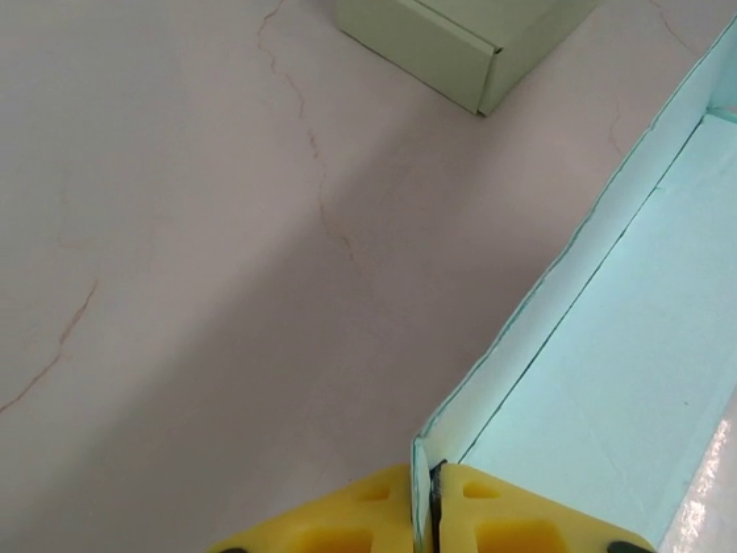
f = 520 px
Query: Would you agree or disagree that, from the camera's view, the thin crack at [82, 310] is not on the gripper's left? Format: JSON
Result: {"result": "disagree"}
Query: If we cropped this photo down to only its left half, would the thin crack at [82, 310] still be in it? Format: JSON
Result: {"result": "yes"}
